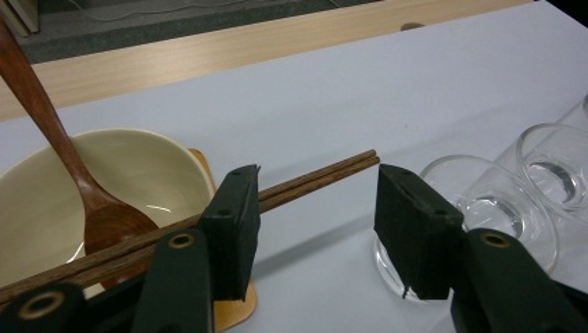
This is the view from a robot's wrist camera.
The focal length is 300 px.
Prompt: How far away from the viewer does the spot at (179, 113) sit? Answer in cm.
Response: 28.0

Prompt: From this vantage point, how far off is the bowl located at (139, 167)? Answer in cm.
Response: 19.8

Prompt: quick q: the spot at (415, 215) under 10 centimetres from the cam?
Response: Yes

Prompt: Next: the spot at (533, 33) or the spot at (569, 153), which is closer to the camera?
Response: spot at (569, 153)

